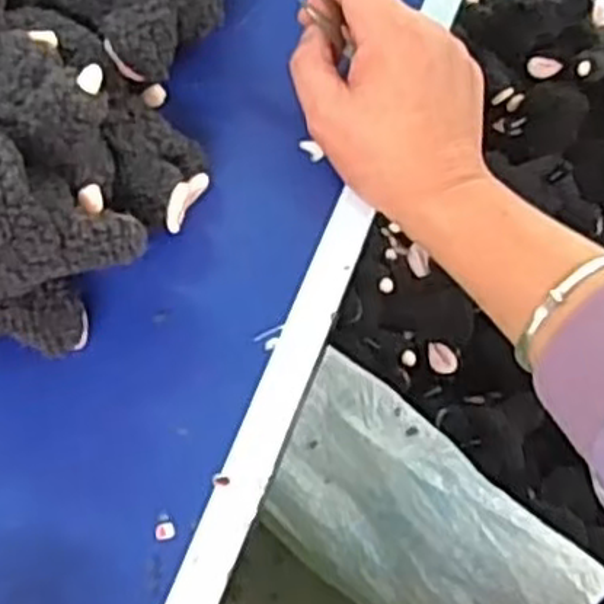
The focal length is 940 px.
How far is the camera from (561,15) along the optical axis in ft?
2.87

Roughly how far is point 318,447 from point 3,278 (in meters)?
0.48

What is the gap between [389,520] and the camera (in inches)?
30.42

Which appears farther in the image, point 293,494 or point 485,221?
point 293,494

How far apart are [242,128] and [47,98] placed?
12.9cm

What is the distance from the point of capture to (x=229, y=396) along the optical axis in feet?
1.38

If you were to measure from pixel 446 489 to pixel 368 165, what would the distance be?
388 mm

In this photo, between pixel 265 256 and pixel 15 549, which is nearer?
pixel 15 549

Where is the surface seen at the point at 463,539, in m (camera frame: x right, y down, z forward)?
(0.120, 0.176, 0.736)

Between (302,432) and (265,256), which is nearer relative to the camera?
(265,256)

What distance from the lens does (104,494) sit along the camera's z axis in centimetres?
40.5

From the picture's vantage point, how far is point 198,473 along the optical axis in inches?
16.08

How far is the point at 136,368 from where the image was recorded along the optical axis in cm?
42.6

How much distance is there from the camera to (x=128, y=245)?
0.40 meters

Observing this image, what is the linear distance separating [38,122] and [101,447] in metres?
0.14

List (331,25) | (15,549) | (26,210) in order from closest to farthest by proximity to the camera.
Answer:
1. (26,210)
2. (15,549)
3. (331,25)

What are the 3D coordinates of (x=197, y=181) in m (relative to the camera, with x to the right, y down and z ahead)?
(-0.051, -0.059, 0.449)

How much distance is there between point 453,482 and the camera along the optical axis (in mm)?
759

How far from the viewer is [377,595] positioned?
0.78 metres

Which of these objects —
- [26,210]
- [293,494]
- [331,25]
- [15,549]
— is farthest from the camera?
[293,494]

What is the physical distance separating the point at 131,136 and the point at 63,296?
81mm

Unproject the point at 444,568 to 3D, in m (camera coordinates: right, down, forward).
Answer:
(0.107, 0.200, 0.745)

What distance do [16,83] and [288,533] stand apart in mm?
509
